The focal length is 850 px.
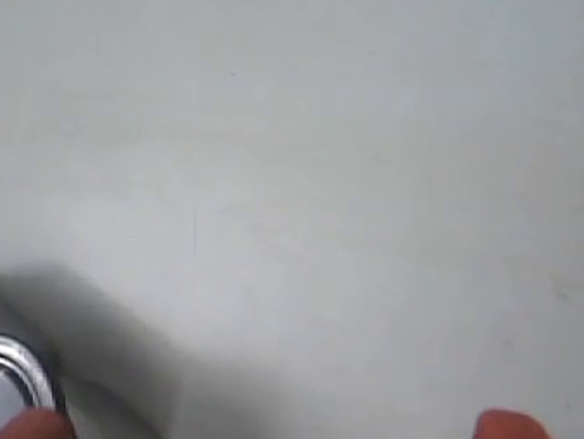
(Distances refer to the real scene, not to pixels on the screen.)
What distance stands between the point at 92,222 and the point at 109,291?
3.9 centimetres

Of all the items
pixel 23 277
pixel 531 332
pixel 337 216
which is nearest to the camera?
pixel 531 332

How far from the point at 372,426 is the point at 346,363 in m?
0.03

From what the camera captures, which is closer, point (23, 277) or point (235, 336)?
point (235, 336)

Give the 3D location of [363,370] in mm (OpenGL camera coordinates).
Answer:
(28, -60, -334)

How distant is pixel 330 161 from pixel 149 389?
13.5 centimetres

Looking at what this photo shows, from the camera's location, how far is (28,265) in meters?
0.45

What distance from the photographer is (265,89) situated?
1.266ft

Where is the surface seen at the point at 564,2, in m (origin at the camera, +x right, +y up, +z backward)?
(0.100, 0.080, -0.319)

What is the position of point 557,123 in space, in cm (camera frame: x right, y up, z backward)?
(9.6, 3.5, -31.2)

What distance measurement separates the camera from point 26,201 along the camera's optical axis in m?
0.46

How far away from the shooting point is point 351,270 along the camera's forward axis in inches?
13.62

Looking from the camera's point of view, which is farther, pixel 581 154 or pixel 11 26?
pixel 11 26

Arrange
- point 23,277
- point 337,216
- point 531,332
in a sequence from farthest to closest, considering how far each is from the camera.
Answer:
point 23,277, point 337,216, point 531,332

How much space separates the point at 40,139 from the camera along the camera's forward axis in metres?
0.46

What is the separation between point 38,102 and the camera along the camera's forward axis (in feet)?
1.53

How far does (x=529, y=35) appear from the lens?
0.32 meters

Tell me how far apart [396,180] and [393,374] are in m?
0.08

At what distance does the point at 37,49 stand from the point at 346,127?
0.685 ft

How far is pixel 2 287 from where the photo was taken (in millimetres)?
455

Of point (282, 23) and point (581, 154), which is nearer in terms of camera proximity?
point (581, 154)

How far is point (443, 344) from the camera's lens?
31.9cm

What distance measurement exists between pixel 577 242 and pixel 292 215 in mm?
120
